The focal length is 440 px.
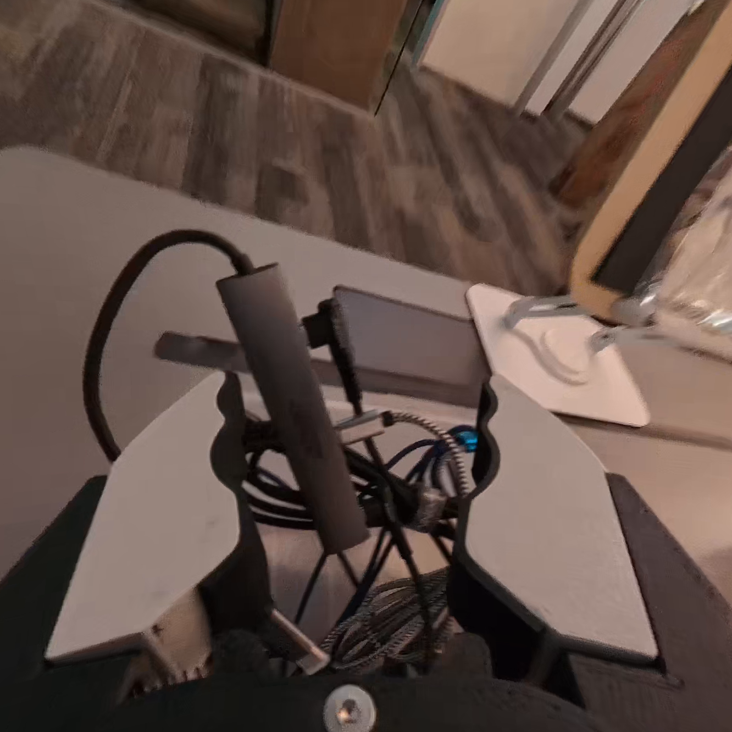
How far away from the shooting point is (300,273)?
41.5 centimetres

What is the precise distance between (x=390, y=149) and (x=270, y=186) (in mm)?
936

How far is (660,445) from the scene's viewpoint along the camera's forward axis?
50.4cm

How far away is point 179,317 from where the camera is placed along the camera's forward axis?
32.9 centimetres

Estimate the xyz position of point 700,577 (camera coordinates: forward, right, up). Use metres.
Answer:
(0.066, 0.052, -0.033)

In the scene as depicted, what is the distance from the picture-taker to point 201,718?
4.6cm

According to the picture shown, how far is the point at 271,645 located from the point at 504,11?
429.9 cm

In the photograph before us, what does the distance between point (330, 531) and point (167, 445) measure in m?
0.10

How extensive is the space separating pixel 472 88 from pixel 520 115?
0.47m

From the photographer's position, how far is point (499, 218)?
251.0cm

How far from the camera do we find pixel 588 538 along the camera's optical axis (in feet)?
0.24

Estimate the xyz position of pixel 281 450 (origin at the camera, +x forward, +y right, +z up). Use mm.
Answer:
(178, -35, -35)

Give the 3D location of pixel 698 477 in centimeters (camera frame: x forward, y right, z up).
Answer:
(49.7, 37.7, -12.9)

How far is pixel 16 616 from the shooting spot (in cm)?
6.0

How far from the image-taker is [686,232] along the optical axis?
316mm

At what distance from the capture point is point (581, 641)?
5.8 cm
